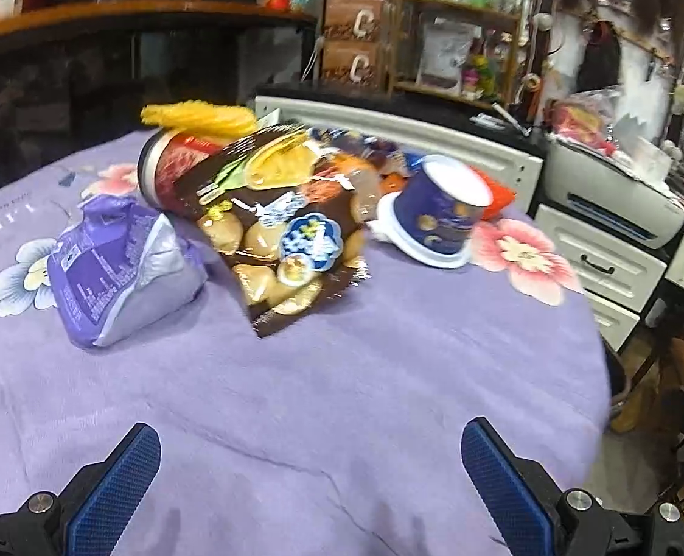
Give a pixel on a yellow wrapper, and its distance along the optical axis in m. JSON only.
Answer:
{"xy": [198, 115], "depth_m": 0.291}

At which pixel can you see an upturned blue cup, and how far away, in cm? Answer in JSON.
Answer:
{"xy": [441, 206], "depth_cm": 27.7}

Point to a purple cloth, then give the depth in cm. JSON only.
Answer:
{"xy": [249, 395], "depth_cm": 18.0}

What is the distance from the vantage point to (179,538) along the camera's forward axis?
0.114 metres

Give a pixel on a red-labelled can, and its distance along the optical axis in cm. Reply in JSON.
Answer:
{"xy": [170, 164], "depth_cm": 27.7}

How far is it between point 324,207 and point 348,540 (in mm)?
192

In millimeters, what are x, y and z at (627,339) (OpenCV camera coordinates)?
(868, 155, 877)

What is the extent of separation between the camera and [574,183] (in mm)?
745

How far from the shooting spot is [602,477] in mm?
835

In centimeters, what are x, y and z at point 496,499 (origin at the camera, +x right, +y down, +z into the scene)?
(4.3, 5.8, 8.2)

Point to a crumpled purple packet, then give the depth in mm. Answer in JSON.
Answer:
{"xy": [122, 267], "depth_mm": 205}

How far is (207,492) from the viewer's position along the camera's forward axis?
0.134 meters

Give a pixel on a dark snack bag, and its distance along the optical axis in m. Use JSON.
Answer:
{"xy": [286, 231], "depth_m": 0.243}

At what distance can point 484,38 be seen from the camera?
35.49 inches

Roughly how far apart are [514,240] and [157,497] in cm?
39.2

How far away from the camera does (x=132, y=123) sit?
1.327 metres

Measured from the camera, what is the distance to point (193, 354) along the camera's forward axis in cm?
19.7

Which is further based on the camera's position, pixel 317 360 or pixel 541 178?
pixel 541 178

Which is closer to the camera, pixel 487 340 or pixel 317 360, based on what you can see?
pixel 317 360

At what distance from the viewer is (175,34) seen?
127.6cm

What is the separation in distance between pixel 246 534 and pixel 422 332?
0.160 m

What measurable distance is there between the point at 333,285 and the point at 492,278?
153mm

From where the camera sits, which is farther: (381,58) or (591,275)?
(381,58)
